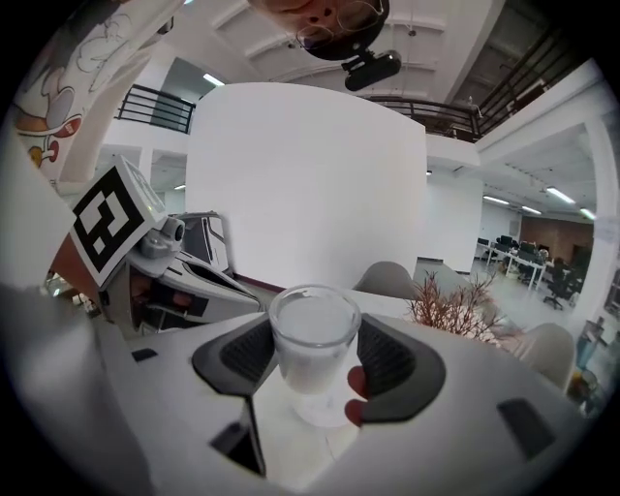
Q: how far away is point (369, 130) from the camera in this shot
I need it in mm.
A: 1189 mm.
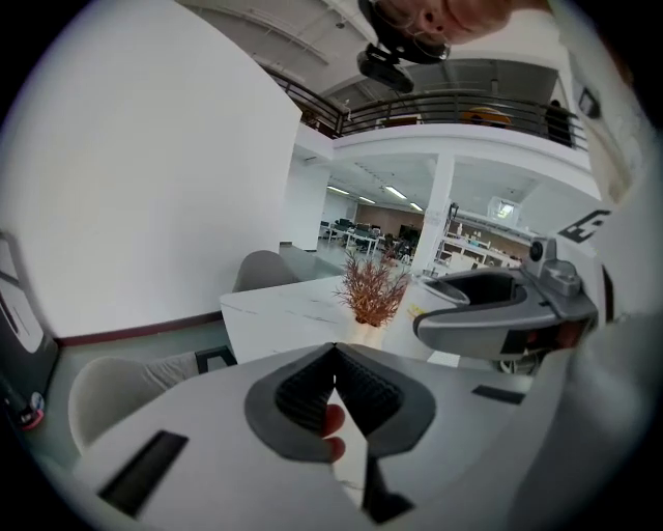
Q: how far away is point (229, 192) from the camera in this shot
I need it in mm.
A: 1053 mm.
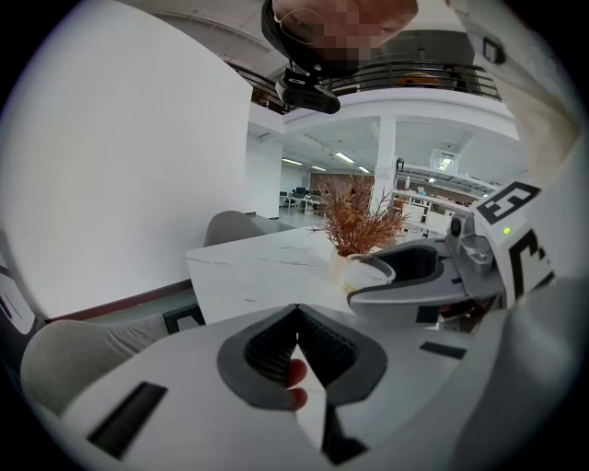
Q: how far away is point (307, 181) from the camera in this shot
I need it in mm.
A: 5797 mm.
